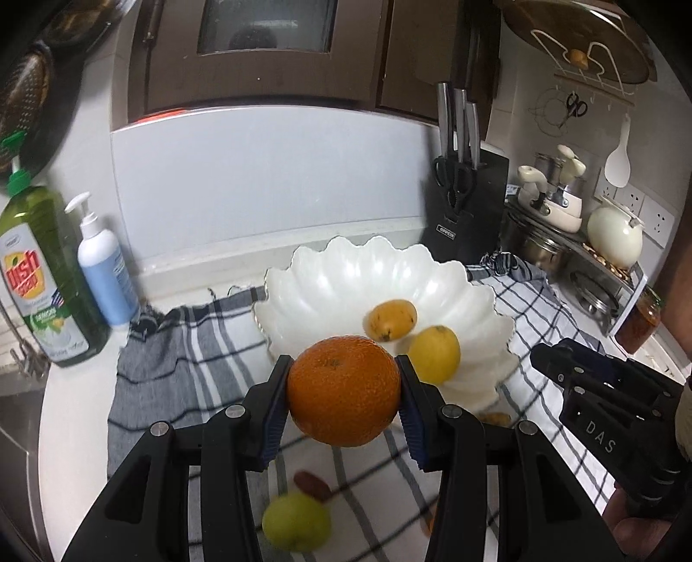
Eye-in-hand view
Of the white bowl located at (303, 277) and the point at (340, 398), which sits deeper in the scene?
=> the white bowl located at (303, 277)
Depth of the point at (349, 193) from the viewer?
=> 40.8 cm
